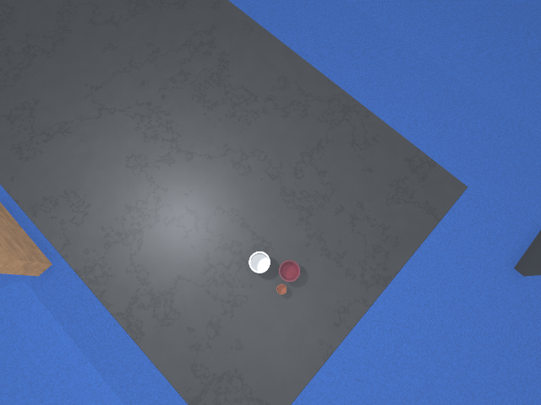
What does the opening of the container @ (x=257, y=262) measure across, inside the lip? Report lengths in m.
0.06
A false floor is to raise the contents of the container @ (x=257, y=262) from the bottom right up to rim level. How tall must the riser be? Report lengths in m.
0.03
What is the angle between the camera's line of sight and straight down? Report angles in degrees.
17
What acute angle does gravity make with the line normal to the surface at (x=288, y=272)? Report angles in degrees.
1
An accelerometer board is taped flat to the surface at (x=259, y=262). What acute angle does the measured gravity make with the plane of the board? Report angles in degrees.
90
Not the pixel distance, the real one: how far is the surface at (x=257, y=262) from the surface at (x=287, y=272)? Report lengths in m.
0.10
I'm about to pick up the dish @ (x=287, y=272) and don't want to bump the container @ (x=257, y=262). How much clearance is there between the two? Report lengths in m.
0.03
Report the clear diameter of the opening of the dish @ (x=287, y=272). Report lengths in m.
0.07
